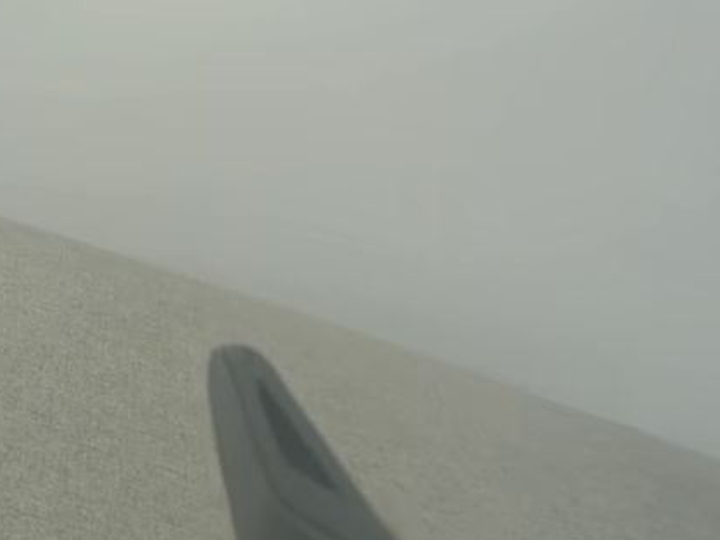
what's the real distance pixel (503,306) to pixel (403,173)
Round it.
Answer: Around 15 centimeters
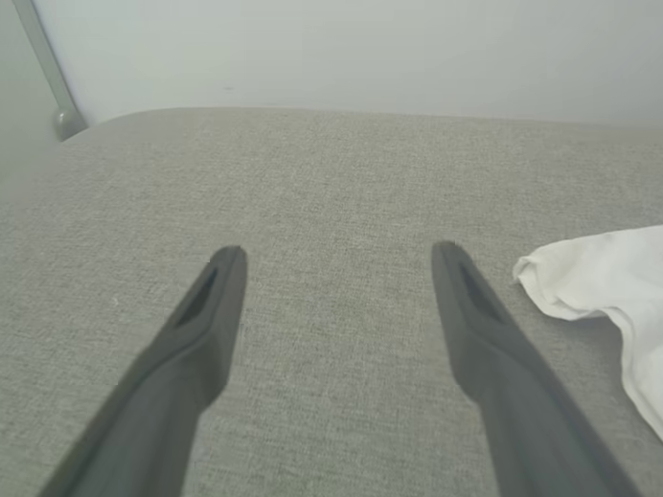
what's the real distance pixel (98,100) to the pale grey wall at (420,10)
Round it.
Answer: Around 52 centimeters
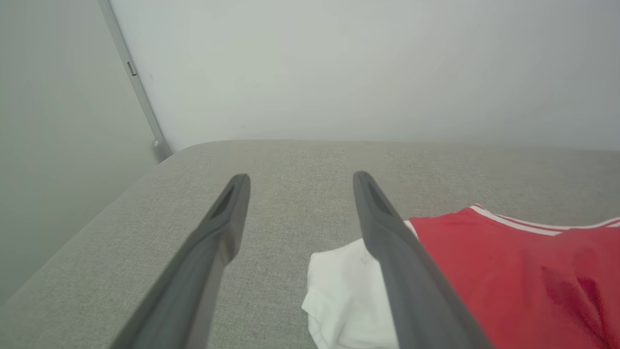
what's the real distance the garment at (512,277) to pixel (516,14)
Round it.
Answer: Around 52 centimeters
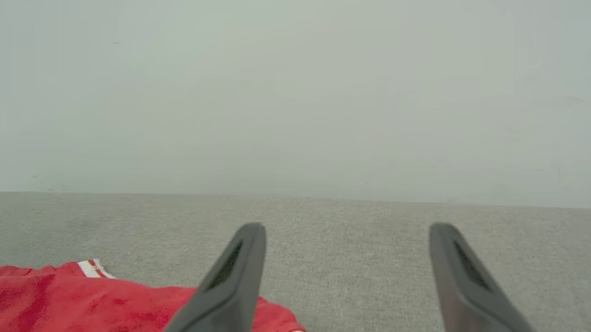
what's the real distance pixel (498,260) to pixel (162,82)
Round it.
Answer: Around 56 centimeters
